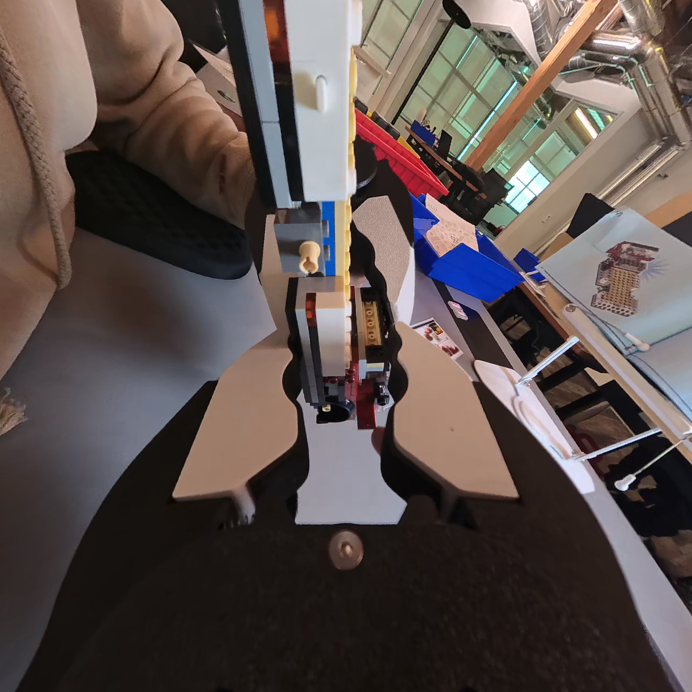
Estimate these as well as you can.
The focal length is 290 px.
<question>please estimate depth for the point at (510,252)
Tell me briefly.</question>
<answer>Estimated at 499.1 centimeters.</answer>
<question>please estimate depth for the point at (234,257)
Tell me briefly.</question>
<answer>Estimated at 30.8 centimeters.</answer>
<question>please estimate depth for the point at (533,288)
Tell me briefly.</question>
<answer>Estimated at 190.8 centimeters.</answer>
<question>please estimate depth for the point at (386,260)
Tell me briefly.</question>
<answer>Estimated at 15.8 centimeters.</answer>
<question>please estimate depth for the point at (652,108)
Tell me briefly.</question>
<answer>Estimated at 338.5 centimeters.</answer>
